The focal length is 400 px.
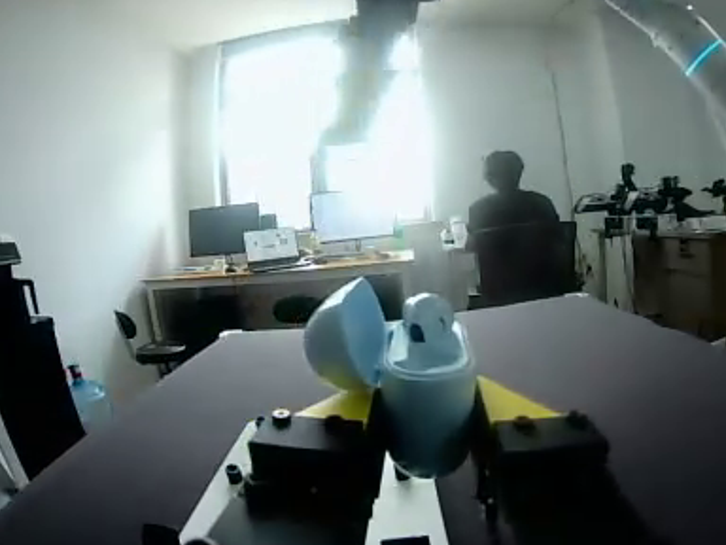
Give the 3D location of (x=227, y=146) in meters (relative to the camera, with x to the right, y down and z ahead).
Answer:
(-1.044, -0.910, 2.778)

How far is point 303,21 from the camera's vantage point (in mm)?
2510

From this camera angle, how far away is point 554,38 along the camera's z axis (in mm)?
2337

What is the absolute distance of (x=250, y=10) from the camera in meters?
2.29

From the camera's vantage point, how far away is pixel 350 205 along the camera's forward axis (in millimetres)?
2391

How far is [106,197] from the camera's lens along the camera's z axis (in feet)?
6.43

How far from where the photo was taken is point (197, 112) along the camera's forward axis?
275.1 centimetres

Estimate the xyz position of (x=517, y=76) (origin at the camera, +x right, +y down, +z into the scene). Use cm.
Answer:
(106.4, -138.4, 241.9)

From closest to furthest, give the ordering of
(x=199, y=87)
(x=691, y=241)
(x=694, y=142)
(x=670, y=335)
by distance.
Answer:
(x=670, y=335)
(x=691, y=241)
(x=694, y=142)
(x=199, y=87)

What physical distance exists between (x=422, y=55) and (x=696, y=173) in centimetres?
225.6

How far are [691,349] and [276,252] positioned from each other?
2.14 metres

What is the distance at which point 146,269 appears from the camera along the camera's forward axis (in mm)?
2307

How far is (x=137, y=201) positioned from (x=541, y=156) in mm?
2731

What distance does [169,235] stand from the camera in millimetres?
2573

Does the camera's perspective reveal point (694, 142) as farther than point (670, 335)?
Yes

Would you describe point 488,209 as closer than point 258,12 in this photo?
Yes

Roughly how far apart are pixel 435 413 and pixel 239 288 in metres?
2.34

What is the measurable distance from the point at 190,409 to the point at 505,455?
1.349 feet

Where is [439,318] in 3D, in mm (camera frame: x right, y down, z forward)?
(21, 13, 107)

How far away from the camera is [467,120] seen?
251.1 cm

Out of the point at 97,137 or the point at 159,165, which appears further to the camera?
the point at 159,165

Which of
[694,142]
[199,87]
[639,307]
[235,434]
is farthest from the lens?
[199,87]

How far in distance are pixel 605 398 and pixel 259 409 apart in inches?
13.15
